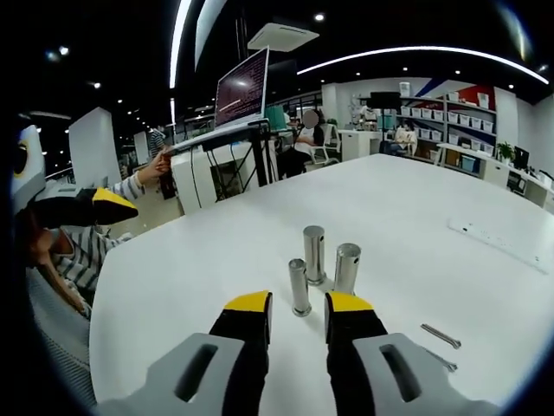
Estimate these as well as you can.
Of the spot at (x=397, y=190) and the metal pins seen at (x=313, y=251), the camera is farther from the spot at (x=397, y=190).
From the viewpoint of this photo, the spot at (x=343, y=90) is 4745 mm away.
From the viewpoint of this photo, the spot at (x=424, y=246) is 209 mm away.
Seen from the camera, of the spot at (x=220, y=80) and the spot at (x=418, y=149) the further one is the spot at (x=418, y=149).
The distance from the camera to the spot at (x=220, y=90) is 544 mm.
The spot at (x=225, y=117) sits 534 mm from the camera.
